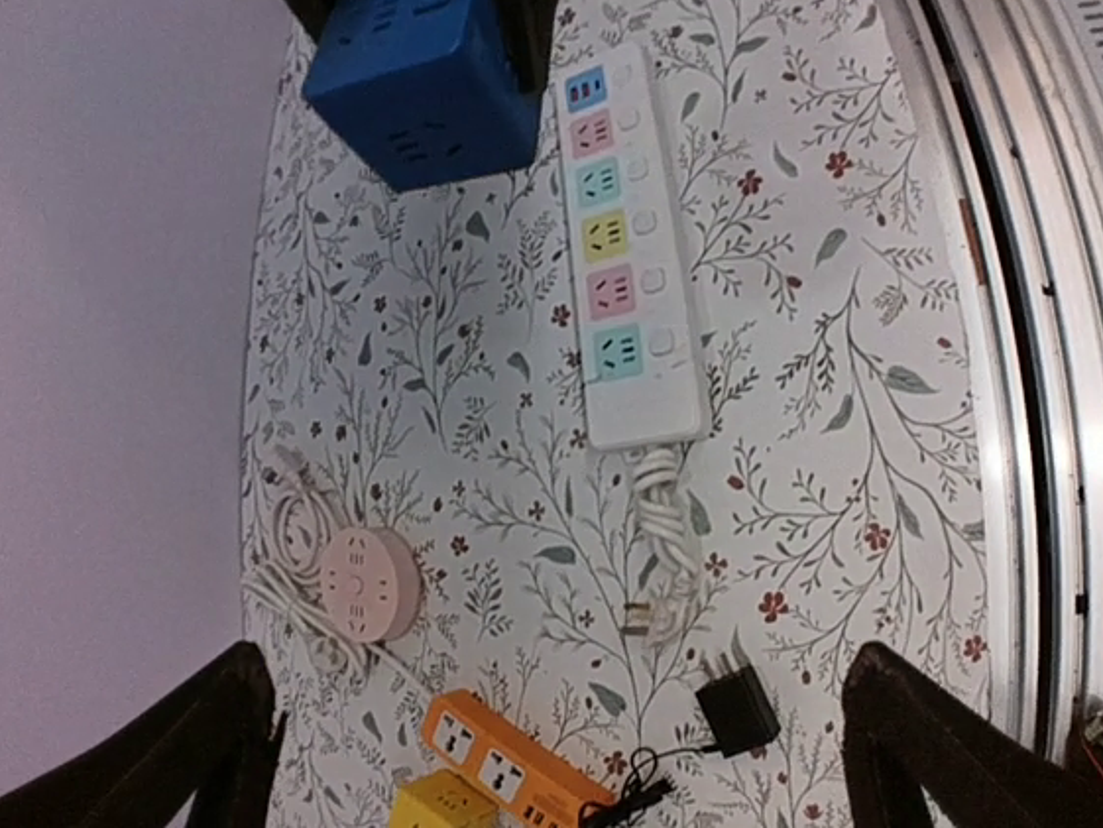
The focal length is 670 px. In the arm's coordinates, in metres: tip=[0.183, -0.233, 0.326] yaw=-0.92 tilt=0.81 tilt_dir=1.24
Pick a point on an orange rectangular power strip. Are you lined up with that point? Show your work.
Orange rectangular power strip: pixel (533, 783)
Where the gripper would land, going straight down: (835, 534)
Error right in the picture ~ -0.198 m
Error up in the picture ~ -0.184 m
Picture right, in the arm's axes = (cos(yaw), sin(yaw)) = (cos(-0.92), sin(-0.92)) = (0.606, -0.796)
Picture up, in the arm's axes = (-sin(yaw), cos(yaw)) = (0.796, 0.606)
Move = error right * picture right + error up * picture up = -0.198 * (0.606, -0.796) + (-0.184) * (0.796, 0.606) = (-0.266, 0.046) m
Goal = tip + move = (0.183, -0.233) + (-0.266, 0.046) = (-0.083, -0.187) m
Distance to move = sqrt((-0.266)**2 + 0.046**2) = 0.270 m
Lined up (within 0.02 m)? 0.270 >= 0.02, so no
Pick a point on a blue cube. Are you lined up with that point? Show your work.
Blue cube: pixel (411, 79)
Where the gripper would land, going straight down: (835, 534)
Error right in the picture ~ -0.067 m
Error up in the picture ~ 0.146 m
Picture right, in the arm's axes = (cos(yaw), sin(yaw)) = (cos(-0.92), sin(-0.92)) = (0.606, -0.796)
Picture up, in the arm's axes = (-sin(yaw), cos(yaw)) = (0.796, 0.606)
Move = error right * picture right + error up * picture up = -0.067 * (0.606, -0.796) + 0.146 * (0.796, 0.606) = (0.076, 0.142) m
Goal = tip + move = (0.183, -0.233) + (0.076, 0.142) = (0.259, -0.091) m
Distance to move = sqrt(0.076**2 + 0.142**2) = 0.161 m
Lined up (within 0.02 m)? 0.161 >= 0.02, so no
